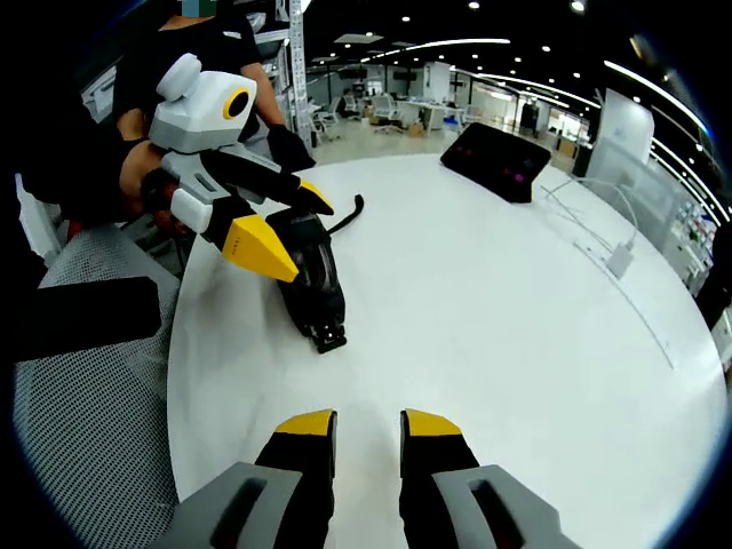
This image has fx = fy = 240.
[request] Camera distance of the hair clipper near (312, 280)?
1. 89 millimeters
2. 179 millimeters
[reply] 2. 179 millimeters
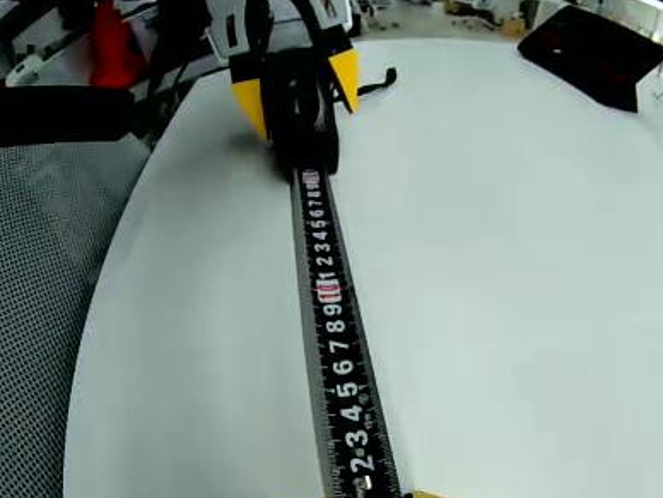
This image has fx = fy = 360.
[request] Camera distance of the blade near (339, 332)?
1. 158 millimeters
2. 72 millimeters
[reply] 1. 158 millimeters
